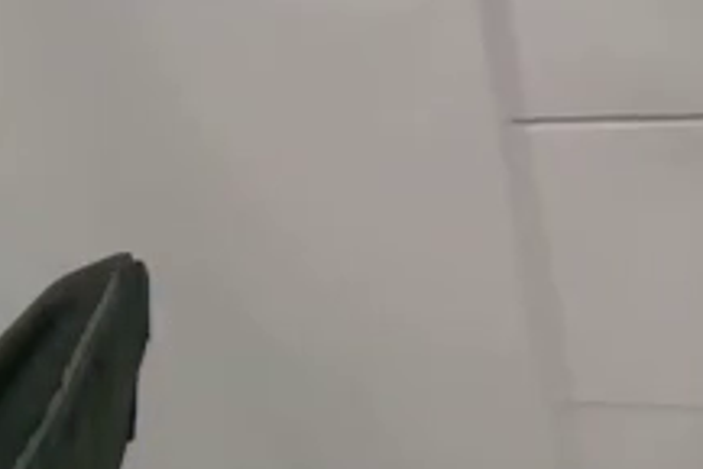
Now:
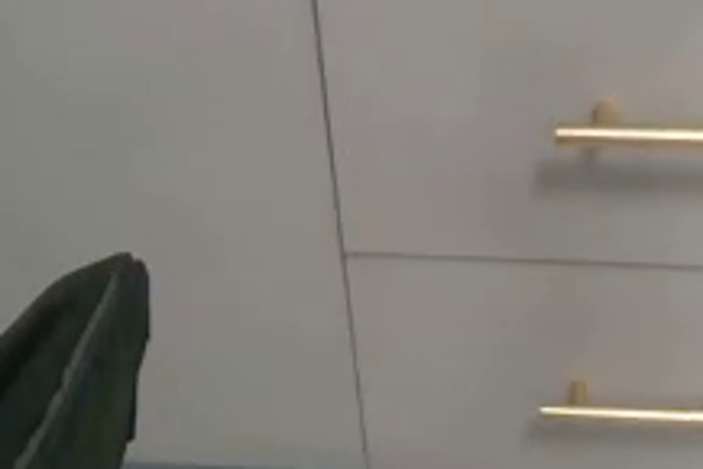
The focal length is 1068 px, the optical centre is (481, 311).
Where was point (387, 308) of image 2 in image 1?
[602, 443]
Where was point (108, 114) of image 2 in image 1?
[344, 295]
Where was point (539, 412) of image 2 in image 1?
out of view
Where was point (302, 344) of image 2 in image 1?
out of view
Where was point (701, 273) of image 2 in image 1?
out of view
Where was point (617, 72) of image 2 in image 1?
out of view
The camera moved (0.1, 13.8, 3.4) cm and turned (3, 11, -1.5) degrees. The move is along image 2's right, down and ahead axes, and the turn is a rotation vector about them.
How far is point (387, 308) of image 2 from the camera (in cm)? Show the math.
In image 1: (602, 443)
Lens distortion: small
Corrected for the turn = (602, 443) rotated by (-3, -11, 1.5) degrees = (392, 500)
Disparity in y = 500 - 308 = 192 px
Pixels from centre = 500 - 311 = 189 px
Depth = (focal length * move down - pixels from centre * move ahead) / disparity = (1068 * 13.8 - 189 * 3.4) / 192 = (14738.4 - 642.6) / 192 = 14095.8 / 192 = 73.4 cm
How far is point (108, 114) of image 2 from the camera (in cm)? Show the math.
In image 1: (344, 295)
Lens distortion: small
Corrected for the turn = (344, 295) rotated by (-3, -11, 1.5) degrees = (127, 345)
Disparity in y = 345 - 114 = 231 px
Pixels from centre = 345 - 311 = 34 px
Depth = (focal length * move down - pixels from centre * move ahead) / disparity = (1068 * 13.8 - 34 * 3.4) / 231 = (14738.4 - 115.6) / 231 = 14622.8 / 231 = 63.3 cm
